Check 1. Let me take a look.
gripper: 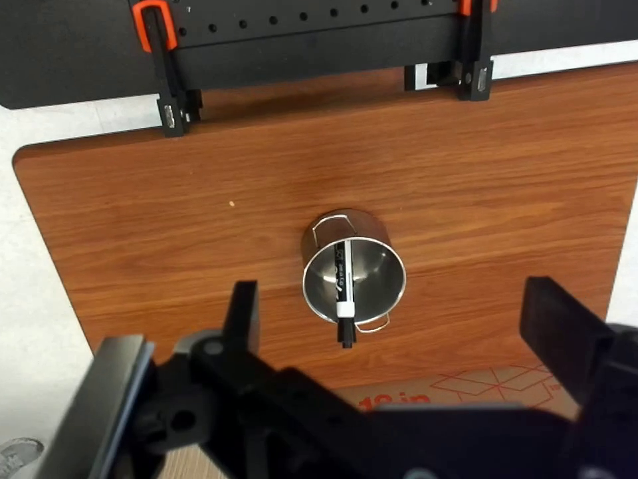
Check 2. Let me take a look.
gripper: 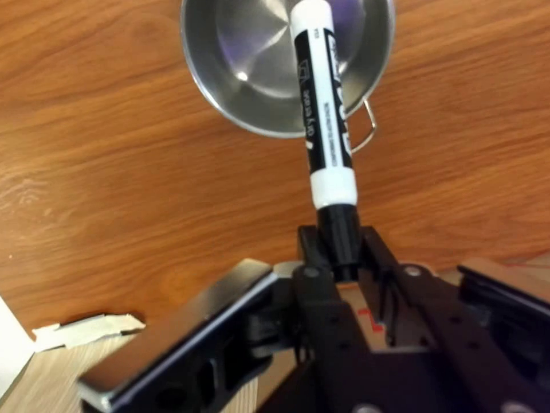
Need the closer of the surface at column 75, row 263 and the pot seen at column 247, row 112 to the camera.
the pot seen at column 247, row 112
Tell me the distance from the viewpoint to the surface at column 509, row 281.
11.6 cm
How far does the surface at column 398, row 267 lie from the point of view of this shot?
13.3 cm
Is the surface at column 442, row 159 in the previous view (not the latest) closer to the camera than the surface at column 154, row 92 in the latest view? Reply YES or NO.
NO
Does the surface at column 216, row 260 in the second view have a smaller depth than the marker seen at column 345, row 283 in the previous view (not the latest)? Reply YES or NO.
YES
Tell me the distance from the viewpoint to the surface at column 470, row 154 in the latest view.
28.9 cm
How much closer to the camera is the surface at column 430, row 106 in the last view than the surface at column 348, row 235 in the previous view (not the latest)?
15.8 cm
